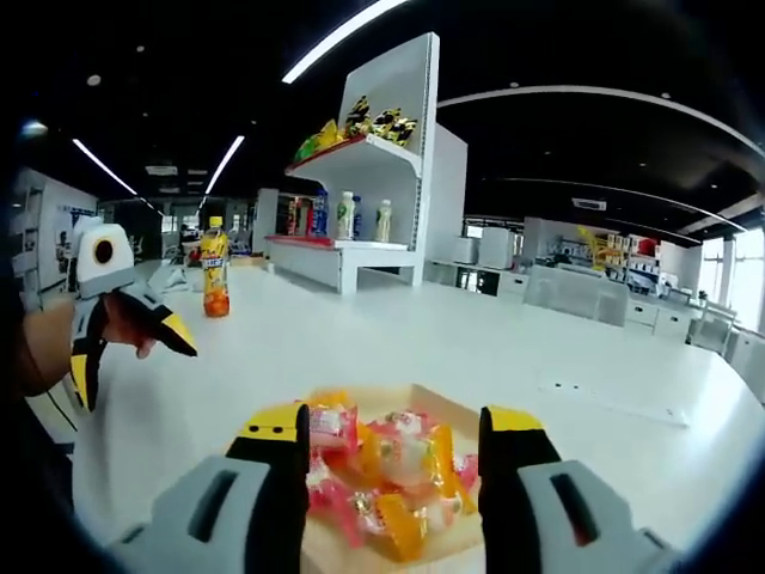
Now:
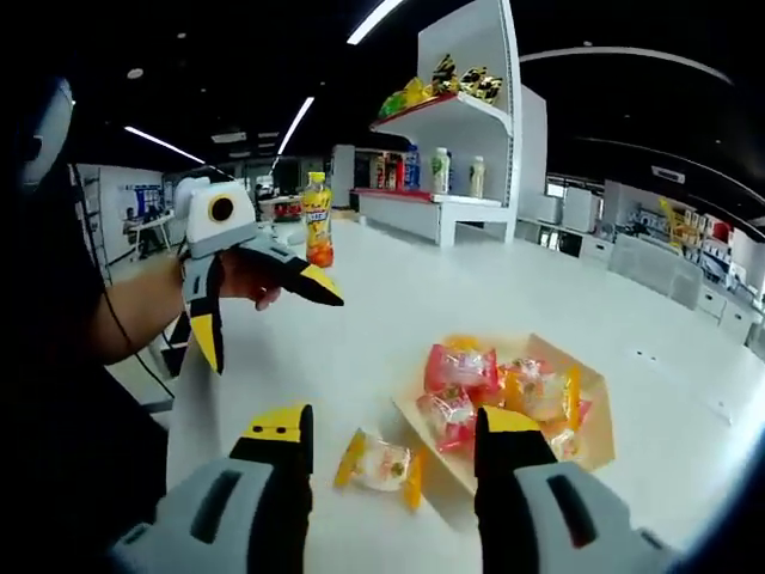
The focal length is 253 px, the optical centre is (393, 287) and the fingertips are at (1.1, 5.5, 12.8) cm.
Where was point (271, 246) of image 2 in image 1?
[145, 293]
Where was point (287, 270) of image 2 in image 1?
[153, 318]
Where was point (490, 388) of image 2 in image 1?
[349, 449]
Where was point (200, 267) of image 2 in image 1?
[86, 307]
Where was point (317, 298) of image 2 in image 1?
[176, 347]
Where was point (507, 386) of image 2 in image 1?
[365, 449]
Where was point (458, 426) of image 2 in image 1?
[311, 490]
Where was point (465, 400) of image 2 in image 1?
[318, 462]
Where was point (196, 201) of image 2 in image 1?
[84, 241]
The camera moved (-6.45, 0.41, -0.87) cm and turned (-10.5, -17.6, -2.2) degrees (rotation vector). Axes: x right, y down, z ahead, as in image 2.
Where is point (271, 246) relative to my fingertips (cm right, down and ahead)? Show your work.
Same point in image 1: (145, 293)
Lens distortion: too large to triangulate
Depth by eye ≈ 23.5 cm
Right of the camera ≈ -12.4 cm
Down from the camera ≈ -4.2 cm
From the fingertips = (right, down, depth) - fingertips = (-12.4, -4.2, 23.5) - (1.1, 5.5, 12.8) = (-13.5, -9.7, 10.7) cm
If I closed now, would that point be between the fingertips? no
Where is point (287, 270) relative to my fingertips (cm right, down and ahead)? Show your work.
Same point in image 1: (153, 318)
Lens distortion: too large to triangulate
Depth by eye ≈ 21.8 cm
Right of the camera ≈ -9.8 cm
Down from the camera ≈ -1.6 cm
From the fingertips = (right, down, depth) - fingertips = (-9.8, -1.6, 21.8) - (1.1, 5.5, 12.8) = (-10.9, -7.1, 9.0) cm
If I closed now, would that point be between the fingertips? no
